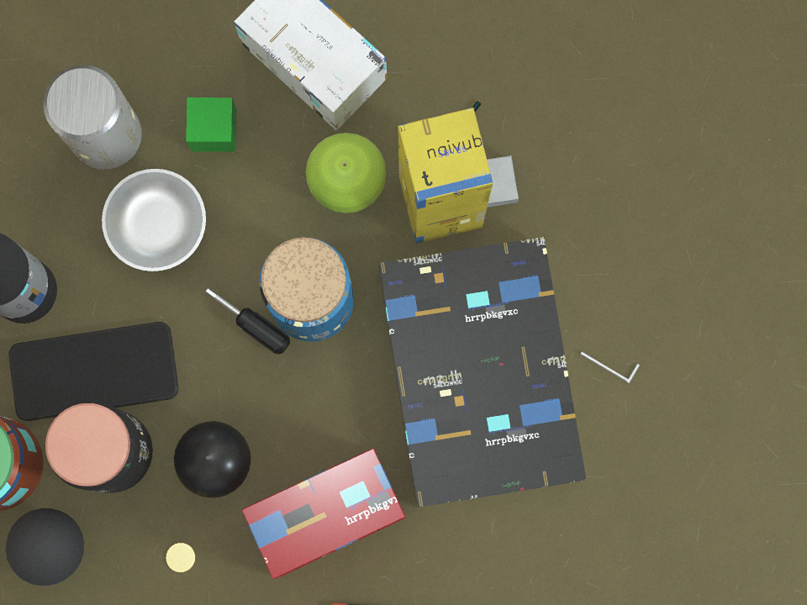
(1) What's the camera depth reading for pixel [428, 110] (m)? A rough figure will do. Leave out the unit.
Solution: 1.6
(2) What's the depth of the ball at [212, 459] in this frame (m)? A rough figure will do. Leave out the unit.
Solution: 1.5
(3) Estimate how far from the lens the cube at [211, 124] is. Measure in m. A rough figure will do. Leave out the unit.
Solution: 1.5
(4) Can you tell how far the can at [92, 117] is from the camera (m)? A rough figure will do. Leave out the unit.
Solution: 1.4
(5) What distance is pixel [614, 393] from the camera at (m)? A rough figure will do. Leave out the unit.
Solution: 1.5
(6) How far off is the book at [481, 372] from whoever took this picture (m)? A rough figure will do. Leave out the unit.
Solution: 1.5
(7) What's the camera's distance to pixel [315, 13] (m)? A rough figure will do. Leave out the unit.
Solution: 1.5
